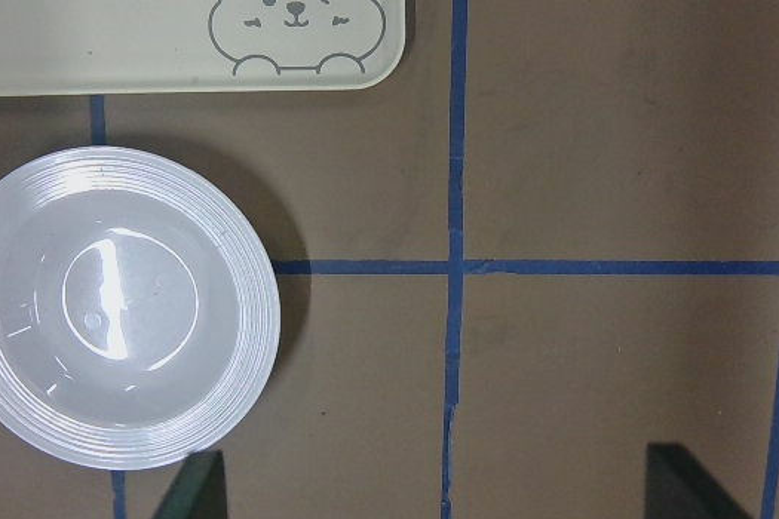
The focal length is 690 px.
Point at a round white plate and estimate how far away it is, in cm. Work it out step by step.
Location: (114, 310)
Edge pixels: (0, 420), (223, 196)
Apparent size = √((223 − 0)² + (420 − 196)²) = 316 px
Physical size ≈ 22.1 cm
Depth = focal length × physical size ÷ apparent size = 690 × 22.1 ÷ 316 = 48.3 cm
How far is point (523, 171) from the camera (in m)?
0.47
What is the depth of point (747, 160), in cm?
46.7
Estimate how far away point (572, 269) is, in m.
0.48
